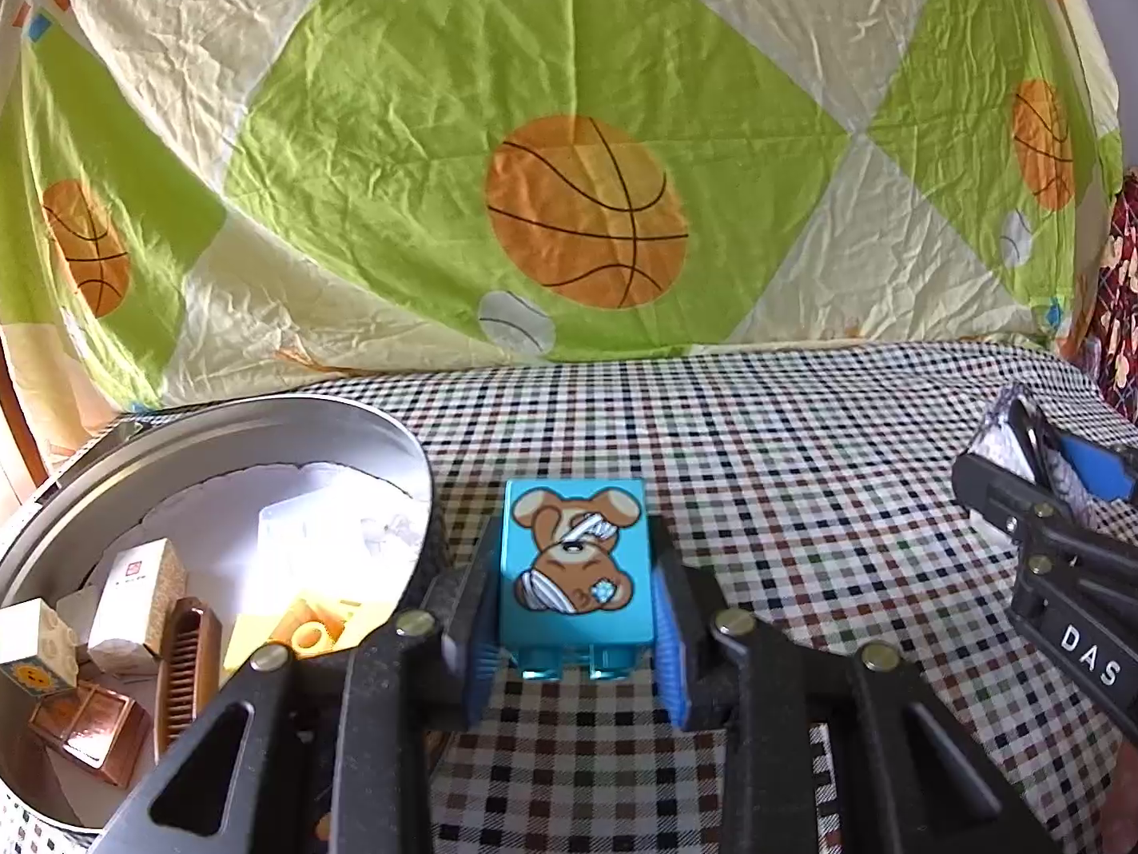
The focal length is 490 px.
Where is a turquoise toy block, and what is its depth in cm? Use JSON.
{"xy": [577, 537], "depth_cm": 10.0}
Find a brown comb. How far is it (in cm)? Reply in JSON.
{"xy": [190, 642], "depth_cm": 14.4}
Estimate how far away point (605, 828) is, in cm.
11.1
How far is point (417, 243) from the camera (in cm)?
35.4
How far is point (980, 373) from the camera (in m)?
0.35
